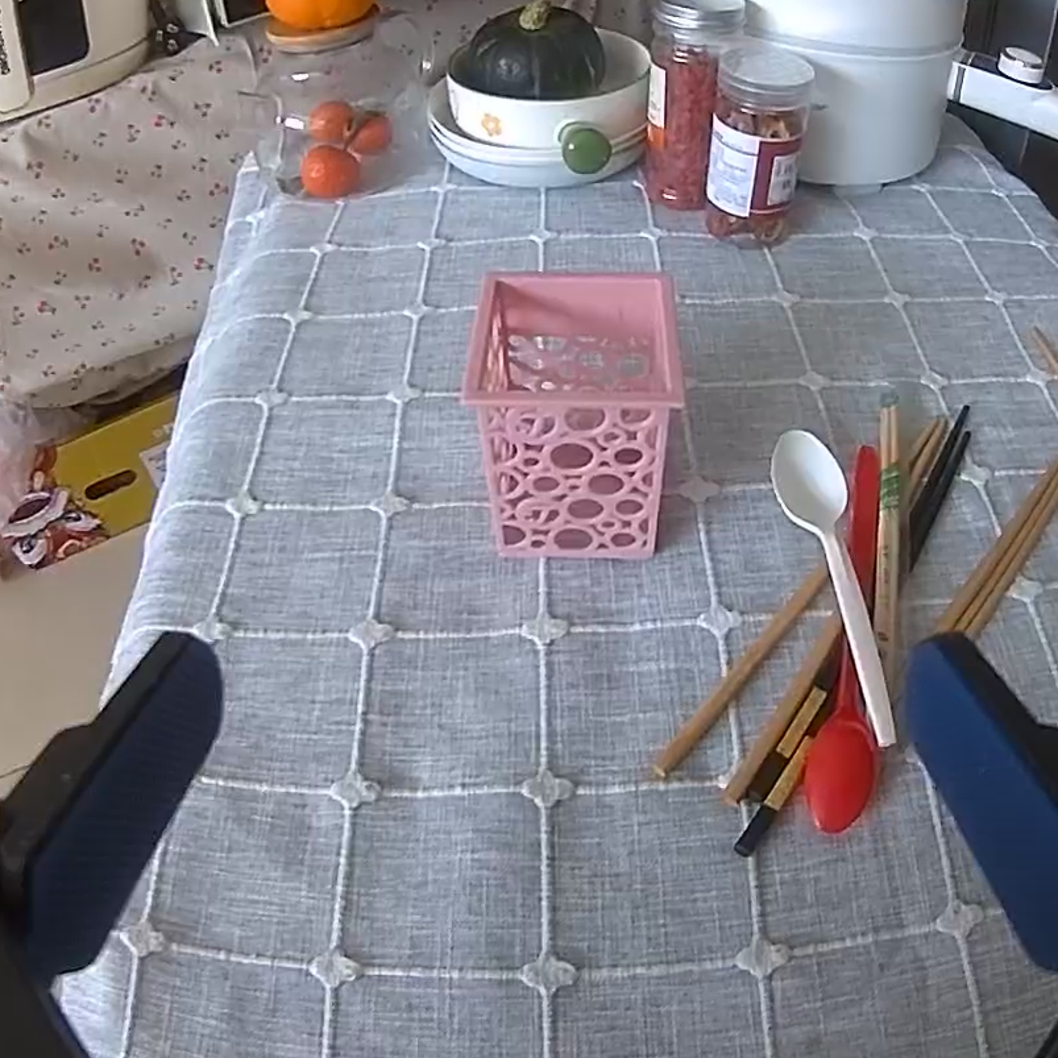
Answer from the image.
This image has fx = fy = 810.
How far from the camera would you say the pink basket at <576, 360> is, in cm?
35.0
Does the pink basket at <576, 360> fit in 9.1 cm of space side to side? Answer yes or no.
Yes
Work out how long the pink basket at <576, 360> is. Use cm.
11.6
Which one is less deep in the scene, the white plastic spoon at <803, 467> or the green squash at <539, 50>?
white plastic spoon
